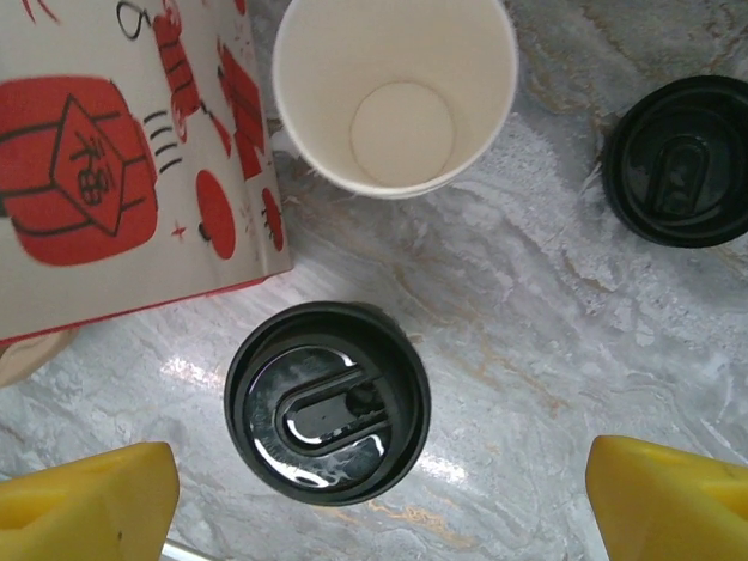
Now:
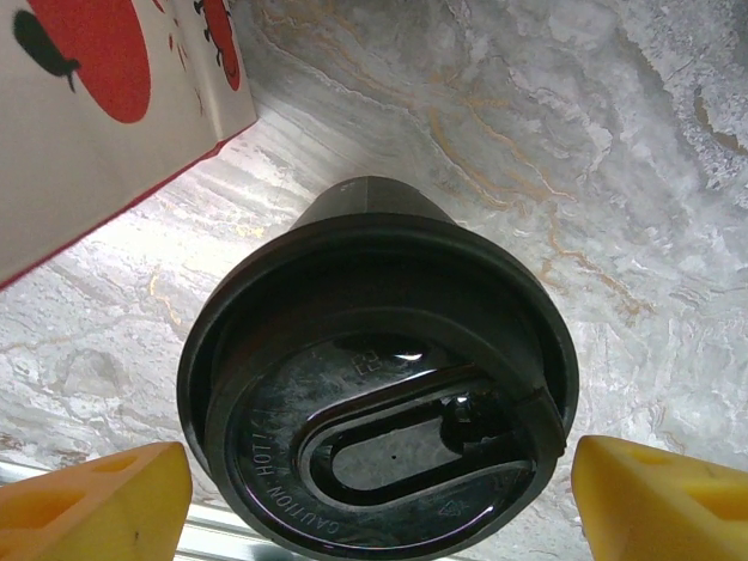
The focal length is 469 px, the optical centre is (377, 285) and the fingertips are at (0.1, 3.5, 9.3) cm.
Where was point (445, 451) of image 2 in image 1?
[348, 414]
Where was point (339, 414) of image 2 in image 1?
[298, 390]
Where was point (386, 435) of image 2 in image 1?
[319, 403]
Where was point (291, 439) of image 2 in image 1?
[275, 404]
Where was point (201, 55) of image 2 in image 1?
[261, 234]
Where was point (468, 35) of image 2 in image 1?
[415, 222]
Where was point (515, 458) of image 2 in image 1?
[382, 420]
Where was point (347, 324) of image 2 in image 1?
[303, 342]
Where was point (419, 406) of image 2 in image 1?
[334, 386]
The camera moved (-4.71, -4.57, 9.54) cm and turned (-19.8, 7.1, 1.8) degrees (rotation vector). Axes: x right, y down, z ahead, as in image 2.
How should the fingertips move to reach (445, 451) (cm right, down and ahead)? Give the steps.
Match in image 1: (348, 414)
Lens distortion: small
Without the rotation = (348, 414) rotated by (19.8, -7.1, -1.8) degrees = (292, 251)
Disparity in y = 251 - 451 = -200 px
Pixels from centre = 251 - 285 = -34 px
Depth = (focal length · move down - pixels from centre · move ahead) / disparity = (469 · (-4.57) - (-34) · 9.54) / (-200) = (-2143.33 - (-324.36)) / (-200) = -1818.97 / (-200) = 9.1 cm
Right of the camera = (x - centre x) · depth / focal length = (445 - 377) · 9.1 / 469 = 1.3 cm
Down from the camera = (y - centre y) · depth / focal length = (451 - 285) · 9.1 / 469 = 3.2 cm
Offset = (right, down, depth) - fingertips = (1.3, 3.2, 9.1) - (0.1, 3.5, 9.3) = (1.2, -0.3, -0.2) cm
Between the fingers? yes
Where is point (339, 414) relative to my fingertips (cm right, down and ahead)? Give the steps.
Match in image 1: (298, 390)
Lens distortion: small
Without the rotation = (298, 390) rotated by (19.8, -7.1, -1.8) degrees = (239, 230)
Disparity in y = 230 - 414 = -184 px
Pixels from centre = 230 - 285 = -55 px
Depth = (focal length · move down - pixels from centre · move ahead) / disparity = (469 · (-4.57) - (-55) · 9.54) / (-184) = (-2143.33 - (-524.7)) / (-184) = -1618.63 / (-184) = 8.8 cm
Right of the camera = (x - centre x) · depth / focal length = (339 - 377) · 8.8 / 469 = -0.7 cm
Down from the camera = (y - centre y) · depth / focal length = (414 - 285) · 8.8 / 469 = 2.4 cm
Offset = (right, down, depth) - fingertips = (-0.7, 2.4, 8.8) - (0.1, 3.5, 9.3) = (-0.8, -1.1, -0.5) cm
Between the fingers? maybe
